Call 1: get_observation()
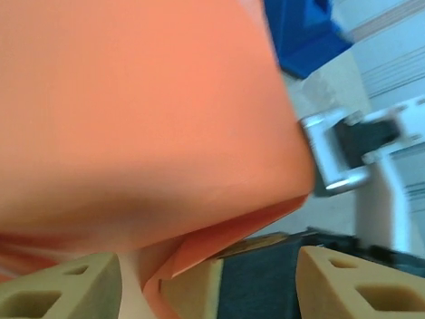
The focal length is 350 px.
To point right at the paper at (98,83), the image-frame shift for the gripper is up.
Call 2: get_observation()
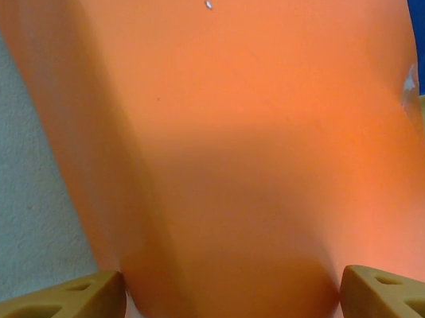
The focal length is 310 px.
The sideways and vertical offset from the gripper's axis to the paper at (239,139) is 2 mm right and 47 mm up.
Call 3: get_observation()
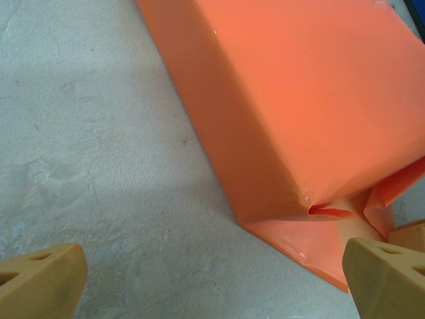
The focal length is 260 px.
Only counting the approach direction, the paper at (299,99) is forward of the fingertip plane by 47 mm.
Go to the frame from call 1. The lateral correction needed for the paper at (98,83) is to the left.
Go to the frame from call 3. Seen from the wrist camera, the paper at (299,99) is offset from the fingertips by 39 mm right.
